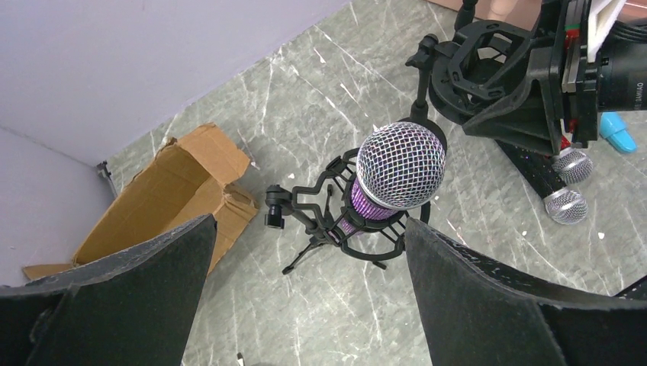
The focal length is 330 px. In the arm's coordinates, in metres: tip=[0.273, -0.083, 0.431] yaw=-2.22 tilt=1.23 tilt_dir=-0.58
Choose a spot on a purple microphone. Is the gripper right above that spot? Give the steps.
Purple microphone: pixel (400, 155)
Where the gripper would land: (364, 279)
Error right in the picture ≈ 0.044 m
Error up in the picture ≈ 0.040 m
Picture right, in the arm's axes = (cos(yaw), sin(yaw)) = (cos(-2.22), sin(-2.22)) = (-0.605, -0.797)
Picture up, in the arm's axes = (-sin(yaw), cos(yaw)) = (0.797, -0.605)
Move = error right * picture right + error up * picture up = 0.044 * (-0.605, -0.797) + 0.040 * (0.797, -0.605) = (0.005, -0.059) m
New position = tip + move = (0.273, -0.083) + (0.005, -0.059) = (0.278, -0.142) m
Distance to move = sqrt(0.005^2 + (-0.059)^2) = 0.059 m
Lined up (within 0.02 m)? 0.059 >= 0.02, so no
